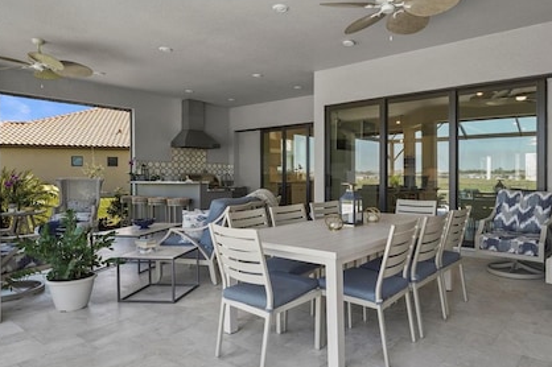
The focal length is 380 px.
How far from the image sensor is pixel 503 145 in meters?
4.57

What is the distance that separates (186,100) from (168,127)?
744 millimetres

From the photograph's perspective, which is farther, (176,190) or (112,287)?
(176,190)

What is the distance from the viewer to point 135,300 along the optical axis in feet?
11.9

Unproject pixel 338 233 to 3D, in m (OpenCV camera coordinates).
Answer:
(0.49, 0.38, 2.85)

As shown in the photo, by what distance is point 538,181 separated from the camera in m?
4.20

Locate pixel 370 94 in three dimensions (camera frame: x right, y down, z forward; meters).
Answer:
(1.51, -1.41, 5.81)

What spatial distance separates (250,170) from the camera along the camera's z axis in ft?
32.8

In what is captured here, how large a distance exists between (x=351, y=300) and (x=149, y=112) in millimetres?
7619

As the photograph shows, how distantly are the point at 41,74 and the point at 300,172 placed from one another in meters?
5.41

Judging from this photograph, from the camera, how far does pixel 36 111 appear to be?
9.35 meters

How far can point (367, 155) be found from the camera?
620 cm

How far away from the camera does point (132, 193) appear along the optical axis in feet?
27.8

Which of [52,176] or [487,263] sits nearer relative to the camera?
[487,263]

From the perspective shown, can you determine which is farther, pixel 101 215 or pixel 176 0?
pixel 101 215

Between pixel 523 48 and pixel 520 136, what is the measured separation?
107 centimetres

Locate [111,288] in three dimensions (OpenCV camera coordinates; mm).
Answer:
(-1591, 1042, 4038)

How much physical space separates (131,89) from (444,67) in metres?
6.33

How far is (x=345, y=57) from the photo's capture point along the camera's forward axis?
563 cm

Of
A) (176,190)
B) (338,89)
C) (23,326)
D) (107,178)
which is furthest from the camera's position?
(107,178)

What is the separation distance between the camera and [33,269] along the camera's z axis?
367 cm

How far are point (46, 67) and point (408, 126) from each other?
4943 mm

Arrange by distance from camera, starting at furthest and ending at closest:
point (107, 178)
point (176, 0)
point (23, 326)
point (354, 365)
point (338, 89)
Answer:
point (107, 178) > point (338, 89) > point (176, 0) > point (23, 326) > point (354, 365)
